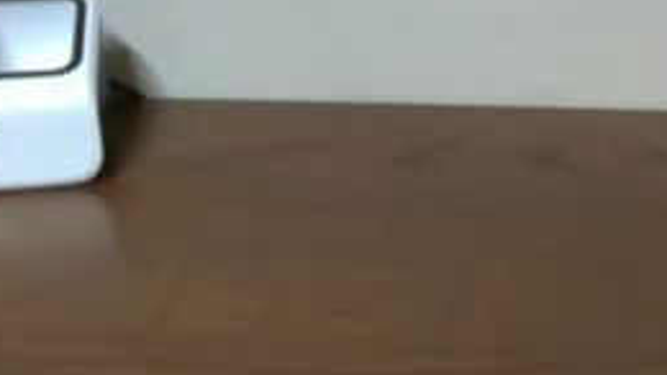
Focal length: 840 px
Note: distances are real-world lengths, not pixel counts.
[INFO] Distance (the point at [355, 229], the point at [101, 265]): 13.6cm
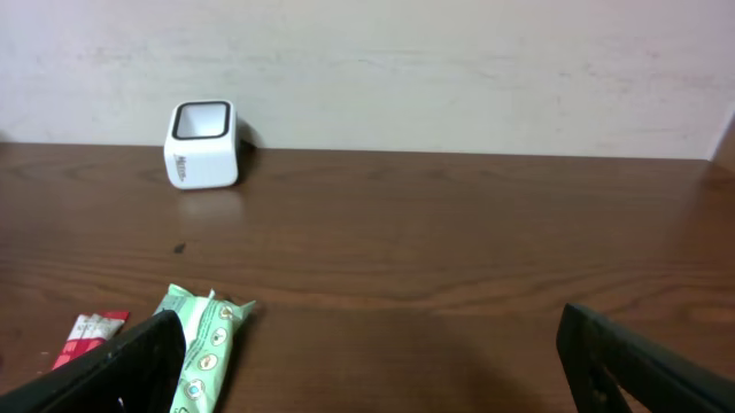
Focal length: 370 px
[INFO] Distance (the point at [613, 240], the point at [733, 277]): 10.1cm
